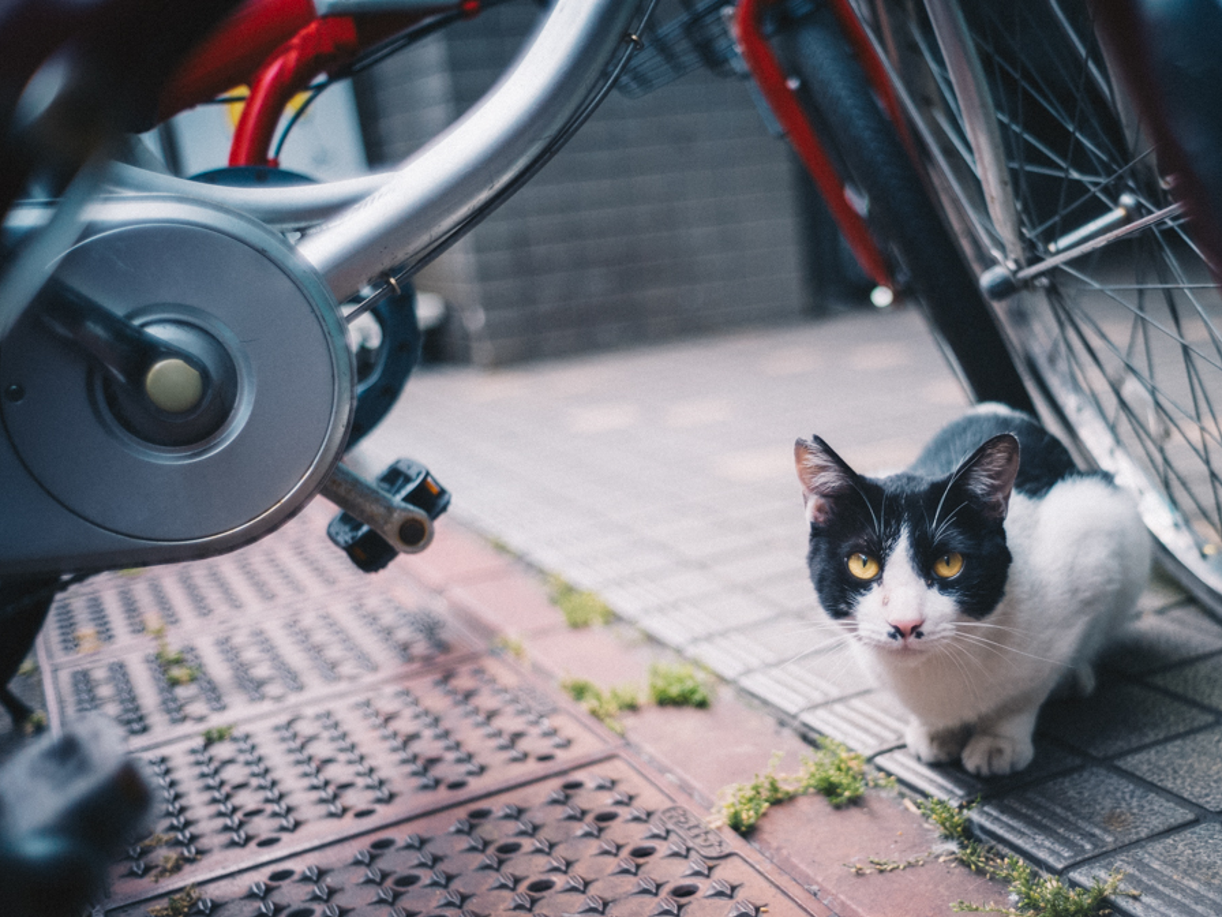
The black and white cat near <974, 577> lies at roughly 100.4 centimeters from the camera.
